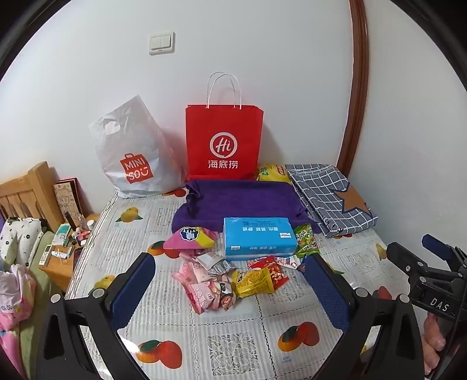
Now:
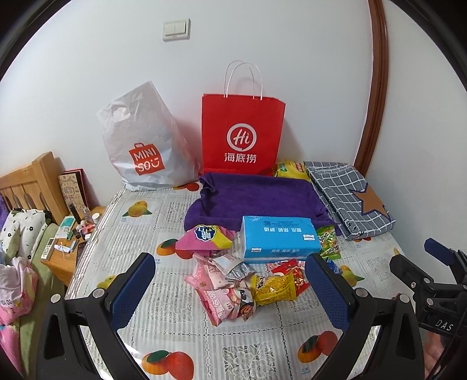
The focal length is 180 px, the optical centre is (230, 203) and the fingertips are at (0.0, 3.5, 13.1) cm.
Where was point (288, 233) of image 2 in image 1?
[265, 232]
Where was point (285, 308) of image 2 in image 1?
[264, 300]
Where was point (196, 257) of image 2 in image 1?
[182, 256]
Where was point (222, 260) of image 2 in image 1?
[205, 257]
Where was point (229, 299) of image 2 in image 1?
[210, 290]
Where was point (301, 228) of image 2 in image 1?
[278, 227]
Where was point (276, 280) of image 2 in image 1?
[253, 273]
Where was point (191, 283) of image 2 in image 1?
[178, 279]
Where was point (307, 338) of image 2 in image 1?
[287, 328]
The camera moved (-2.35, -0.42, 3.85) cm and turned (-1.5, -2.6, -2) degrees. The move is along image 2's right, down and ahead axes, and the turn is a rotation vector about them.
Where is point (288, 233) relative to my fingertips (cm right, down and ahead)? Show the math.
Match in image 1: (265, 232)
Lens distortion: too large to triangulate
Estimated depth: about 33.4 cm
Right of the camera: about 11.2 cm
Down from the camera: about 5.9 cm
Offset = (right, down, depth) - fingertips = (11.2, 5.9, 33.4) - (0.0, 3.5, 13.1) = (11.2, 2.4, 20.3) cm
Would the fingertips close on that exact spot? no
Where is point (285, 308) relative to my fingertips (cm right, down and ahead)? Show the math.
Match in image 1: (264, 300)
Lens distortion: too large to triangulate
Estimated depth: about 26.3 cm
Right of the camera: about 9.5 cm
Down from the camera: about 18.3 cm
Offset = (right, down, depth) - fingertips = (9.5, 18.3, 26.3) - (0.0, 3.5, 13.1) = (9.5, 14.8, 13.2) cm
Would the fingertips close on that exact spot? no
